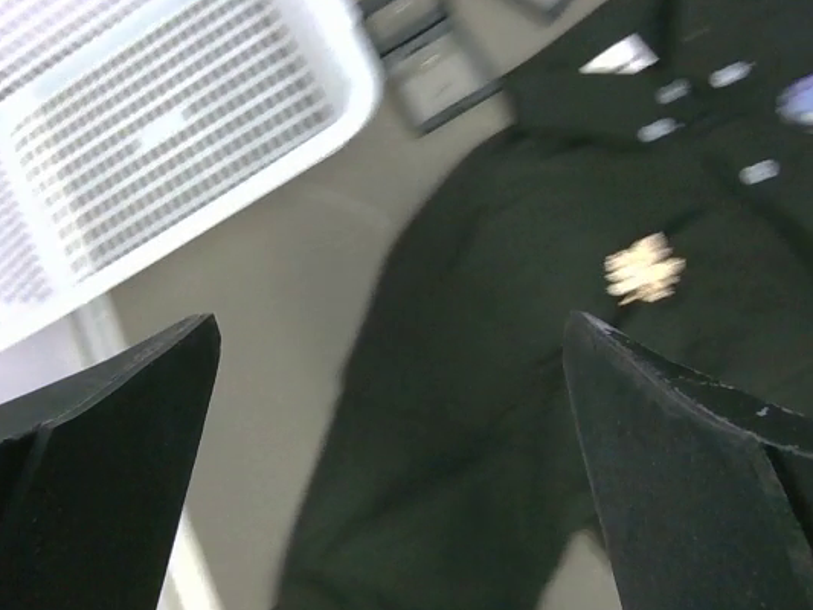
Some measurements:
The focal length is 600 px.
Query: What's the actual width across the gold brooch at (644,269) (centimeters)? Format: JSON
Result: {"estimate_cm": 5.1}
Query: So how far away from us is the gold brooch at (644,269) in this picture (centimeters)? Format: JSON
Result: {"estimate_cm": 40.4}
